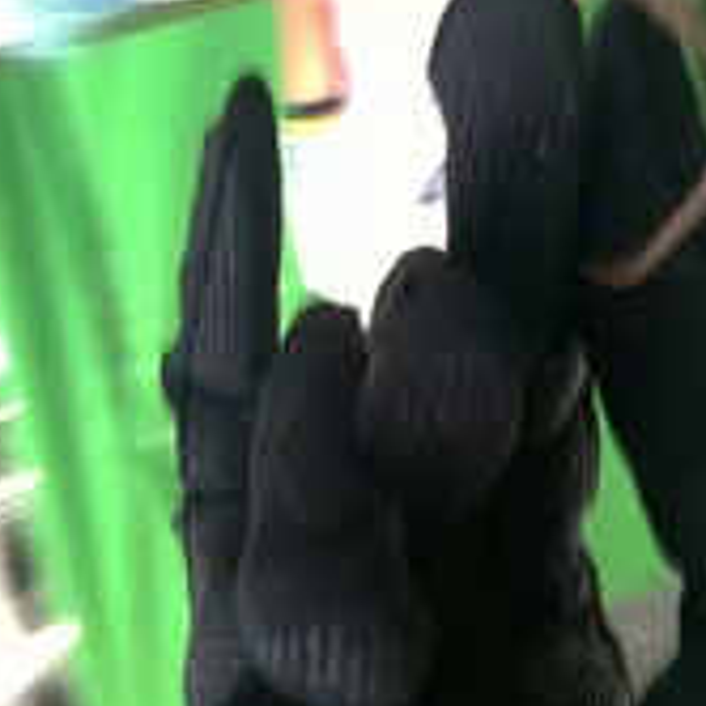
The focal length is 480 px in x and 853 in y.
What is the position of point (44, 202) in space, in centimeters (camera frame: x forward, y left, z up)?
(117.7, 73.3, 20.3)

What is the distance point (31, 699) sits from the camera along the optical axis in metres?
3.033

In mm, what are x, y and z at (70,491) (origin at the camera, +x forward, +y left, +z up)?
(1310, 748, -206)

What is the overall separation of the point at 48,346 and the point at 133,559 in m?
0.408

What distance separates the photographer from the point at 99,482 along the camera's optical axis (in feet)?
4.353

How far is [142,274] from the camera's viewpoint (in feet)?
4.063

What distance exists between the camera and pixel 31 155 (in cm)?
116.3

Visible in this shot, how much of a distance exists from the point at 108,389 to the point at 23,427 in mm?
201

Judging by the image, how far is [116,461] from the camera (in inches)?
52.18

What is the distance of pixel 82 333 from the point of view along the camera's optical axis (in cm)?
123.9

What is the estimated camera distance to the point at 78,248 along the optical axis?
3.950 feet

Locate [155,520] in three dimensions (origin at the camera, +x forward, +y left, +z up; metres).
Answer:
(1.395, 0.560, -0.269)

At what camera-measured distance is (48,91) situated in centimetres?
116.7

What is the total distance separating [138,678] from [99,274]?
71.0 centimetres

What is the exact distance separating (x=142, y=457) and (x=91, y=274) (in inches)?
12.00

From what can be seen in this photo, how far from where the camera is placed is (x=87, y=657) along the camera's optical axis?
1.431 meters

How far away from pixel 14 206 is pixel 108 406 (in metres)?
0.337

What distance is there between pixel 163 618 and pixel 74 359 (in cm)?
51.0
